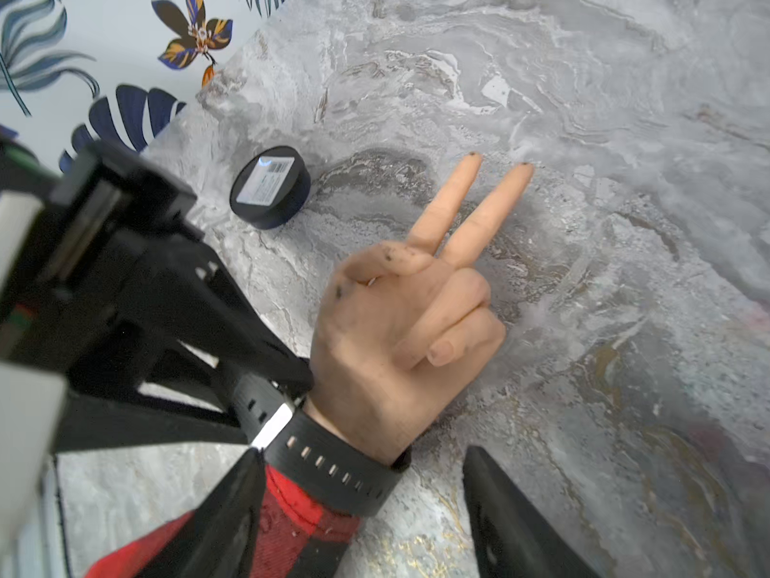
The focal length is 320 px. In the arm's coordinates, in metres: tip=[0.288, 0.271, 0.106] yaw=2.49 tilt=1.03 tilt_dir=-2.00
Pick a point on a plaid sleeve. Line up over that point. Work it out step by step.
Plaid sleeve: at (304, 534)
Where the gripper would land: (430, 476)
Gap right in the image ~ -0.047 m
Gap up in the image ~ -0.022 m
Image right, in the arm's axes = (cos(yaw), sin(yaw)) = (cos(2.49), sin(2.49)) = (-0.795, 0.606)
Image up, in the arm's axes = (-sin(yaw), cos(yaw)) = (-0.606, -0.795)
Move = gap right * image right + gap up * image up = -0.047 * (-0.795, 0.606) + (-0.022) * (-0.606, -0.795) = (0.051, -0.011) m
Target = tip + move = (0.288, 0.271) + (0.051, -0.011) = (0.339, 0.260) m
Distance to move = sqrt(0.051**2 + (-0.011)**2) = 0.052 m
Lined up to begin with (within 0.02 m)? 0.052 >= 0.02, so no
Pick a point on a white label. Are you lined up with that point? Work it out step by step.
White label: at (269, 173)
Where the gripper would land: (430, 476)
Gap right in the image ~ -0.128 m
Gap up in the image ~ 0.235 m
Image right, in the arm's axes = (cos(yaw), sin(yaw)) = (cos(2.49), sin(2.49)) = (-0.795, 0.606)
Image up, in the arm's axes = (-sin(yaw), cos(yaw)) = (-0.606, -0.795)
Move = gap right * image right + gap up * image up = -0.128 * (-0.795, 0.606) + 0.235 * (-0.606, -0.795) = (-0.041, -0.264) m
Target = tip + move = (0.288, 0.271) + (-0.041, -0.264) = (0.247, 0.007) m
Distance to move = sqrt((-0.041)**2 + (-0.264)**2) = 0.267 m
Lined up (within 0.02 m)? 0.267 >= 0.02, so no
